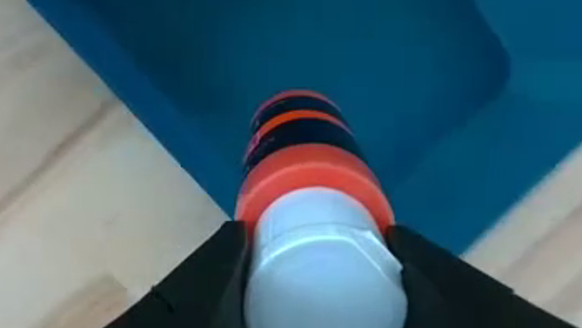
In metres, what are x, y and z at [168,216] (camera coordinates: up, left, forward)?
(-0.027, 0.063, 0.276)

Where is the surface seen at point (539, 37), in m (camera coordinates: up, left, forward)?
(0.066, -0.129, 0.286)

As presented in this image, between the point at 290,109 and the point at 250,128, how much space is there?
0.417ft

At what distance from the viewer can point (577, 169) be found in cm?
35.1

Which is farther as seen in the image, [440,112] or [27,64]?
[440,112]

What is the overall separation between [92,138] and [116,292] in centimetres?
8.2

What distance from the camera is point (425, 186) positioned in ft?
1.021

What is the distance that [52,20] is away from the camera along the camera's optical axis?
0.613 feet

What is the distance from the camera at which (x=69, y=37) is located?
18.6 cm

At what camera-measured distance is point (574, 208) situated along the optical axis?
1.172ft

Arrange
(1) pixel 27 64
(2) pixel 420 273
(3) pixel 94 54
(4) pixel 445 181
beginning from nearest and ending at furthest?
(2) pixel 420 273, (3) pixel 94 54, (1) pixel 27 64, (4) pixel 445 181

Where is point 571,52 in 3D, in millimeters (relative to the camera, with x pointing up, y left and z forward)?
(56, -140, 275)

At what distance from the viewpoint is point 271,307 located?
0.086 metres

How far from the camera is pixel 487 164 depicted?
0.296m

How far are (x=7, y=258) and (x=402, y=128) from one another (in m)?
0.215

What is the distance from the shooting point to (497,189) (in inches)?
10.76

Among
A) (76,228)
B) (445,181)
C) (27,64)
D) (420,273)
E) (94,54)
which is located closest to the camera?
(420,273)

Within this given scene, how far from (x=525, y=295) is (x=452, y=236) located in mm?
135

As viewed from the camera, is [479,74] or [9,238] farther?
[479,74]

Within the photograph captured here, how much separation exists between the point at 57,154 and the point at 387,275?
8.21 inches

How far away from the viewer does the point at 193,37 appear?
258mm

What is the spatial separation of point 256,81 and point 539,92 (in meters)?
0.155

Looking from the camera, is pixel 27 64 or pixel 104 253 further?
pixel 104 253
